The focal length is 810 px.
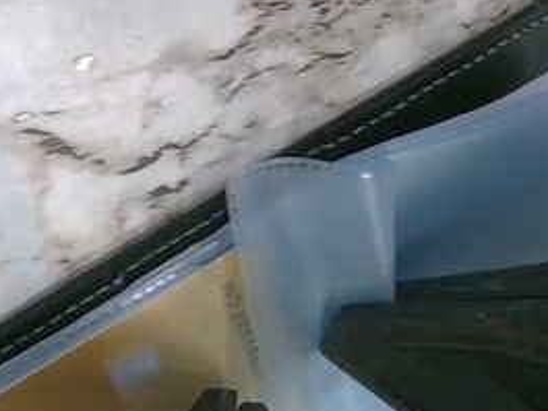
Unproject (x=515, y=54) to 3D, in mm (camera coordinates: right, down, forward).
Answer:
(46, -28, 160)

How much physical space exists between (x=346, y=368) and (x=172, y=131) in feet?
0.187

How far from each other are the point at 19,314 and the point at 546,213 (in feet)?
0.338

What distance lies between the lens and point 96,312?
131 mm

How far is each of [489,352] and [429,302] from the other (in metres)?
0.018

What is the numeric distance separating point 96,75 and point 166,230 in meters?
0.029

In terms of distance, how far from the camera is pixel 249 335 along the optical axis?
14.7cm

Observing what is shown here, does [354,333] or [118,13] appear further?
[354,333]

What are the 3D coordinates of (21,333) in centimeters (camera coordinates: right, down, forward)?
(-4.1, 2.1, 13.0)

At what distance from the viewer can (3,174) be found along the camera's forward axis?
0.400 feet

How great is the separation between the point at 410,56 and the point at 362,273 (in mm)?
40

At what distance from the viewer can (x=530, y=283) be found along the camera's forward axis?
5.40 inches

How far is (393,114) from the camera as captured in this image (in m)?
0.151

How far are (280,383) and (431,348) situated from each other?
0.106 feet

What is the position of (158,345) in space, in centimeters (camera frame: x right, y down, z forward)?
(-2.0, 2.4, 13.7)

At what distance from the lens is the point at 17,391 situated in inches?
4.95

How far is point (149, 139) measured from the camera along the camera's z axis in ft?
0.432

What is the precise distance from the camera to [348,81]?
0.482 feet

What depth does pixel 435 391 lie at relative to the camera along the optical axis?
0.143 meters

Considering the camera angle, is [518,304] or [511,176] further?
[511,176]
